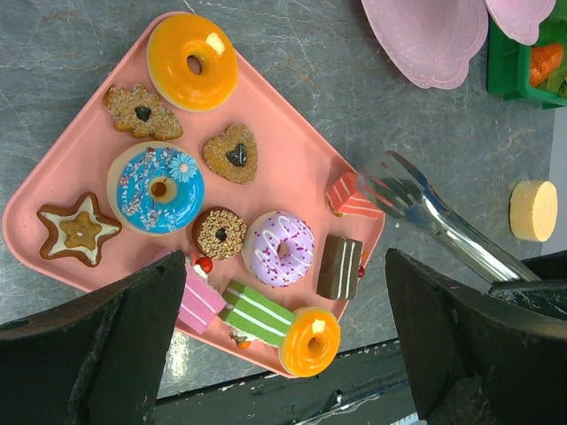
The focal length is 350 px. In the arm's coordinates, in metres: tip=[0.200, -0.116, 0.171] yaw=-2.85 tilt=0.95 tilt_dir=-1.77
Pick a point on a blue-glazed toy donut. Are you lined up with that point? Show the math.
Blue-glazed toy donut: at (156, 183)
Spot straight below the gripper: (185, 229)
Error right in the image ≈ -0.018 m
Error up in the image ≈ 0.035 m
Image right, in the arm's axes = (cos(yaw), sin(yaw)) = (cos(-2.85), sin(-2.85)) = (-0.958, -0.287)
Image up, in the arm's axes = (-sin(yaw), cos(yaw)) = (0.287, -0.958)
Move = error right × image right + error up × image up = -0.018 × (-0.958, -0.287) + 0.035 × (0.287, -0.958) = (0.027, -0.028) m
Target = tip + move = (0.200, -0.116) + (0.027, -0.028) = (0.227, -0.144) m
Distance to move = √(0.027² + (-0.028)²) = 0.039 m
Lined up (within 0.02 m)? 0.039 ≥ 0.02, so no
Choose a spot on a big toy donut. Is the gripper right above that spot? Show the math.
Big toy donut: at (190, 53)
Spot straight below the gripper: (185, 229)
Error right in the image ≈ 0.003 m
Error up in the image ≈ 0.129 m
Image right, in the arm's axes = (cos(yaw), sin(yaw)) = (cos(-2.85), sin(-2.85)) = (-0.958, -0.287)
Image up, in the arm's axes = (-sin(yaw), cos(yaw)) = (0.287, -0.958)
Move = error right × image right + error up × image up = 0.003 × (-0.958, -0.287) + 0.129 × (0.287, -0.958) = (0.034, -0.124) m
Target = tip + move = (0.200, -0.116) + (0.034, -0.124) = (0.234, -0.240) m
Distance to move = √(0.034² + (-0.124)²) = 0.129 m
Lined up (within 0.02 m)? 0.129 ≥ 0.02, so no
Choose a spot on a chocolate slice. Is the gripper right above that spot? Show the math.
Chocolate slice: at (337, 283)
Spot straight below the gripper: (185, 229)
Error right in the image ≈ 0.157 m
Error up in the image ≈ -0.066 m
Image right, in the arm's axes = (cos(yaw), sin(yaw)) = (cos(-2.85), sin(-2.85)) = (-0.958, -0.287)
Image up, in the arm's axes = (-sin(yaw), cos(yaw)) = (0.287, -0.958)
Move = error right × image right + error up × image up = 0.157 × (-0.958, -0.287) + (-0.066) × (0.287, -0.958) = (-0.169, 0.018) m
Target = tip + move = (0.200, -0.116) + (-0.169, 0.018) = (0.031, -0.098) m
Distance to move = √((-0.169)² + 0.018²) = 0.170 m
Lined up (within 0.02 m)? 0.170 ≥ 0.02, so no
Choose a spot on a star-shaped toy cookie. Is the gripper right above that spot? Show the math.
Star-shaped toy cookie: at (80, 229)
Spot straight below the gripper: (185, 229)
Error right in the image ≈ -0.069 m
Error up in the image ≈ 0.003 m
Image right, in the arm's axes = (cos(yaw), sin(yaw)) = (cos(-2.85), sin(-2.85)) = (-0.958, -0.287)
Image up, in the arm's axes = (-sin(yaw), cos(yaw)) = (0.287, -0.958)
Move = error right × image right + error up × image up = -0.069 × (-0.958, -0.287) + 0.003 × (0.287, -0.958) = (0.067, 0.017) m
Target = tip + move = (0.200, -0.116) + (0.067, 0.017) = (0.267, -0.099) m
Distance to move = √(0.067² + 0.017²) = 0.069 m
Lined up (within 0.02 m)? 0.069 ≥ 0.02, so no
